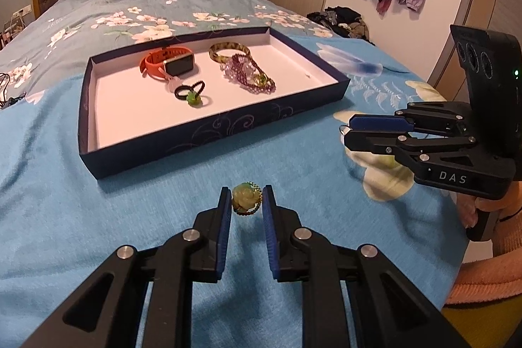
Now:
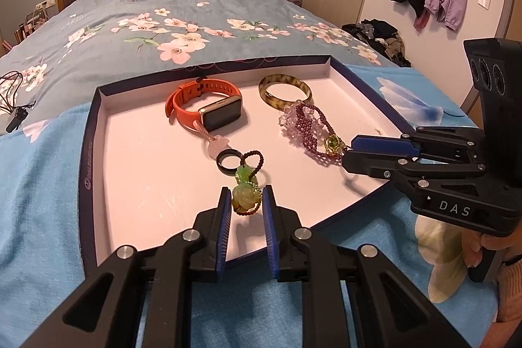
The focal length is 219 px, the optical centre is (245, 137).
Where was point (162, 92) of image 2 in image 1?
[137, 59]
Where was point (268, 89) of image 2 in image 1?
[216, 52]
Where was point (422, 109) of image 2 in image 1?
[359, 64]
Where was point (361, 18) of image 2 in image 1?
[325, 7]
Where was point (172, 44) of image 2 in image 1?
[144, 34]
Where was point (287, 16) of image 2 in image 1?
[249, 6]
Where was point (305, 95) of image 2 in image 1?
[244, 53]
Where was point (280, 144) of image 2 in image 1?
[221, 82]
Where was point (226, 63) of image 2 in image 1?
[183, 36]
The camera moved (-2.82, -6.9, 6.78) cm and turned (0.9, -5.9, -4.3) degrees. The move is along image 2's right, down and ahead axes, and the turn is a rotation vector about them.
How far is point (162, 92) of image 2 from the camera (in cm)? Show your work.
Match in image 1: (137, 59)
Lens distortion: too large to triangulate
Estimated depth ≈ 21.3 cm
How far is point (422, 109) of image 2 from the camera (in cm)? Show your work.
Match in image 1: (359, 64)
Lens distortion: too large to triangulate
Estimated depth ≈ 26.8 cm
